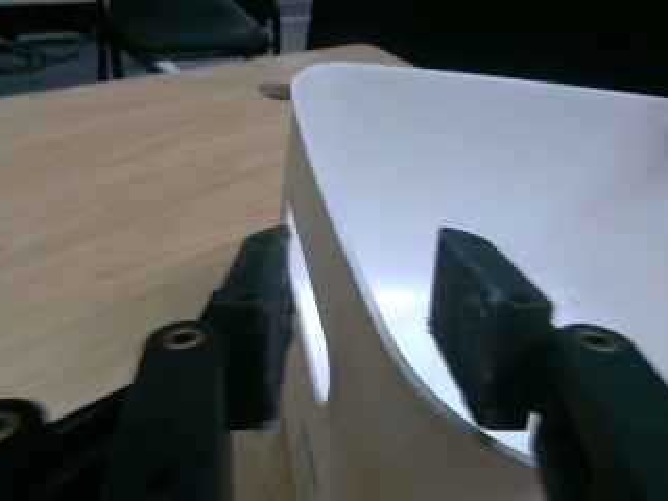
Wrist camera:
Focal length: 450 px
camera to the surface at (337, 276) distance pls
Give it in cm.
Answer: approx. 10.4 centimetres
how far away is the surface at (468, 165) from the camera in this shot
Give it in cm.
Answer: approx. 25.8 centimetres
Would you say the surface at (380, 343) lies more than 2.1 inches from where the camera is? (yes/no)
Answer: yes
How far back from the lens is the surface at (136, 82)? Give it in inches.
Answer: approx. 18.3 inches
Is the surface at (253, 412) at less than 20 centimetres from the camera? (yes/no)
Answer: yes
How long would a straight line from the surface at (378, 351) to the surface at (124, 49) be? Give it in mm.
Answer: approx. 1117 millimetres
